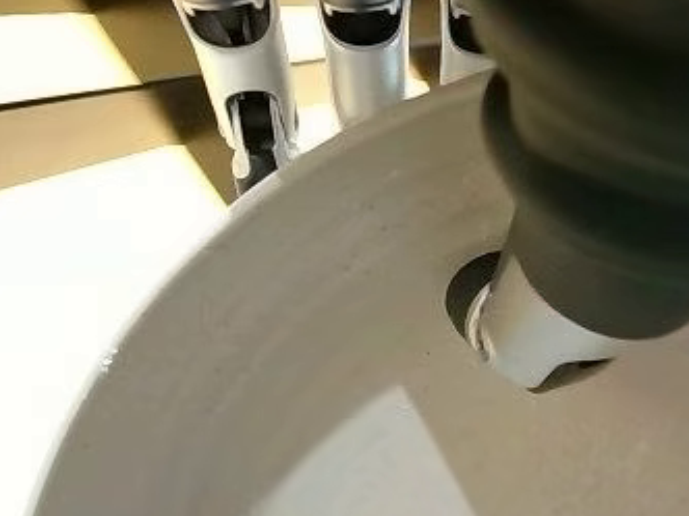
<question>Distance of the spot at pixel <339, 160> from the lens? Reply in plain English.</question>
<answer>Measured from the camera, the spot at pixel <339, 160> is 10.5 cm away.</answer>
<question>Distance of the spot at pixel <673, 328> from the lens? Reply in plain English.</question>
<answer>Measured from the camera, the spot at pixel <673, 328> is 7.9 cm away.</answer>
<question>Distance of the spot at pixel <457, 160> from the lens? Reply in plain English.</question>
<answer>Measured from the camera, the spot at pixel <457, 160> is 10.8 cm away.</answer>
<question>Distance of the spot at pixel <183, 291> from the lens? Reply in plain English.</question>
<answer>Measured from the camera, the spot at pixel <183, 291> is 11.2 cm away.</answer>
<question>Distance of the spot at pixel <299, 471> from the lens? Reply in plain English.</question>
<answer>Measured from the camera, the spot at pixel <299, 471> is 13.6 cm away.</answer>
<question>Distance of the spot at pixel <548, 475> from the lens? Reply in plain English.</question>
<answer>Measured from the camera, the spot at pixel <548, 475> is 12.6 cm away.</answer>
